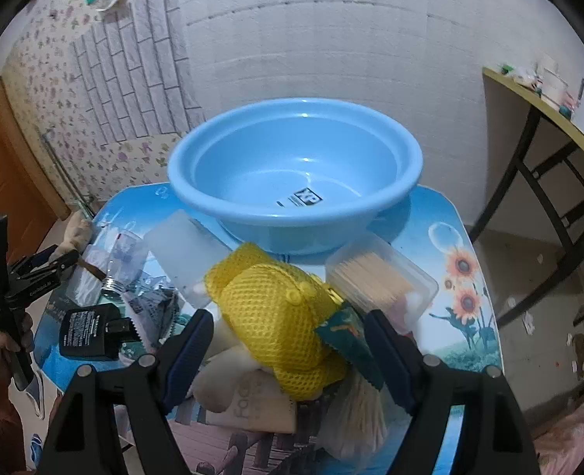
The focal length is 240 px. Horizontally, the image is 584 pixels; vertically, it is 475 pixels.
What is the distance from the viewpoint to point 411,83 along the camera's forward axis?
0.515 meters

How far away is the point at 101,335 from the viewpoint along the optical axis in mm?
160

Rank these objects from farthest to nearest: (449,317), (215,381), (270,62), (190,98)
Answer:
(190,98)
(270,62)
(449,317)
(215,381)

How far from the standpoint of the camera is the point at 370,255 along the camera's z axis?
0.226m

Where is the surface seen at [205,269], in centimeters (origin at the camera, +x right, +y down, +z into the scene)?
(-7.5, 2.8, 19.7)

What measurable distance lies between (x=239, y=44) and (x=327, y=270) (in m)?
0.685

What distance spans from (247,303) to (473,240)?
1.014 metres

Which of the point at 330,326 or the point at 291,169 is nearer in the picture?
the point at 330,326

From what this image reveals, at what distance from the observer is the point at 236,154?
30.5cm

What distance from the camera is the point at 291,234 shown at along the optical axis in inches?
7.49

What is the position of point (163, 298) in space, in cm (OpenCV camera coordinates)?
(-11.4, 5.3, 18.4)

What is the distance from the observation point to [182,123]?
2.443 ft

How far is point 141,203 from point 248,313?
1.031 ft

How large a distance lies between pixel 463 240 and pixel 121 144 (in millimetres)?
1239

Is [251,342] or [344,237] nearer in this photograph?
[251,342]

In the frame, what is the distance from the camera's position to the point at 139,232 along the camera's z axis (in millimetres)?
285

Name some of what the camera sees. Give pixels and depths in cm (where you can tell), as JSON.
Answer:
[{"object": "black bottle", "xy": [91, 331]}, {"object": "frosted box", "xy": [186, 249], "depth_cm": 21.6}, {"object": "green sachet", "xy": [346, 335], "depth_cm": 12.2}, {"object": "yellow-topped side table", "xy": [544, 113]}, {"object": "clear plastic bottle", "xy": [125, 261]}, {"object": "white tube", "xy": [224, 379], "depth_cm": 10.9}]

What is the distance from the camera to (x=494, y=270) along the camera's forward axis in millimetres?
777
